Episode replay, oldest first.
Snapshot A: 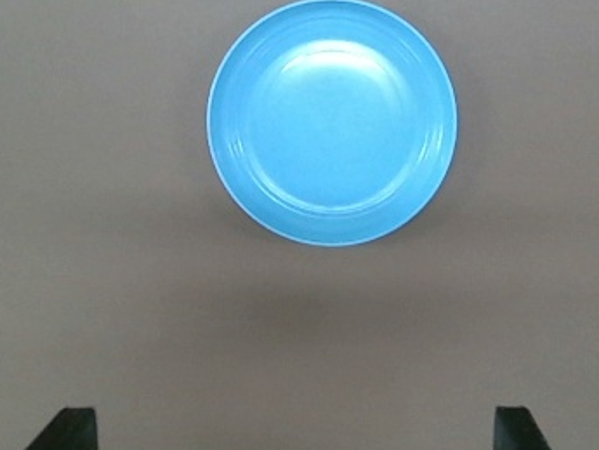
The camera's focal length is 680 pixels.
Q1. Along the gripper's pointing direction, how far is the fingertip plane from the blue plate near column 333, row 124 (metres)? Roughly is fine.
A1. 0.39

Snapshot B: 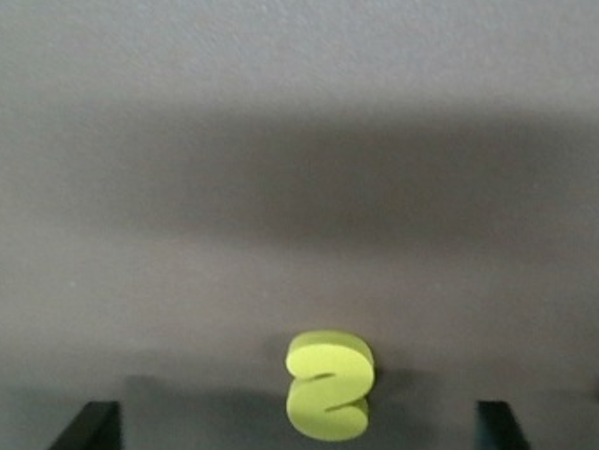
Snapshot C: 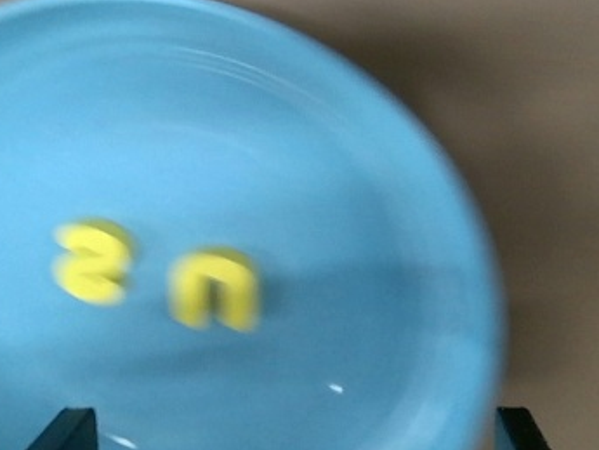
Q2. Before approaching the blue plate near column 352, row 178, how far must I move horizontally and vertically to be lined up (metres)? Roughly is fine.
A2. 0.01 right and 0.06 up

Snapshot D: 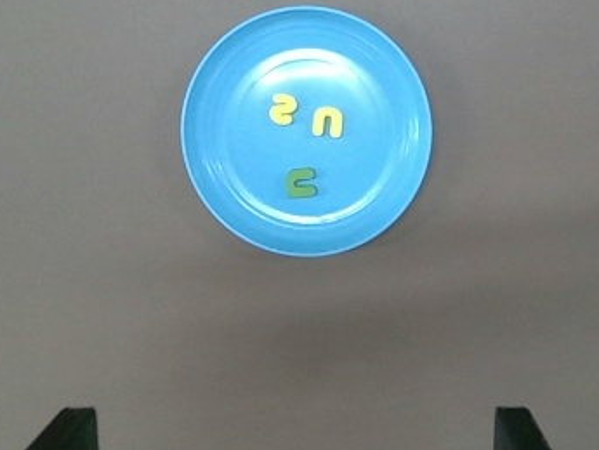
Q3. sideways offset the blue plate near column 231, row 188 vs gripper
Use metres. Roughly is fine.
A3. 0.08 left

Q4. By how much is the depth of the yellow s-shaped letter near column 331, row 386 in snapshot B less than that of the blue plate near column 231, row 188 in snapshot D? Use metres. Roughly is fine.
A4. 0.39

